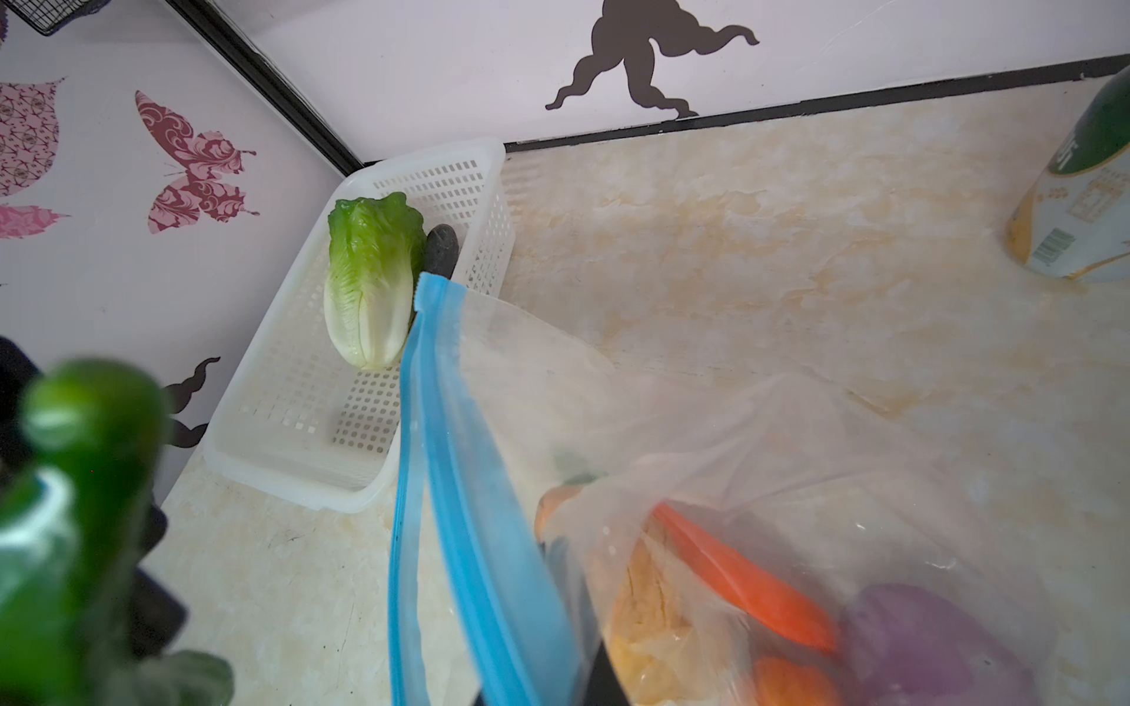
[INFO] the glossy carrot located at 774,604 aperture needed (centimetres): 2.4
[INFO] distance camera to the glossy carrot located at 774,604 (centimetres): 21.3
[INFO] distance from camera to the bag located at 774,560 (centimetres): 24.4
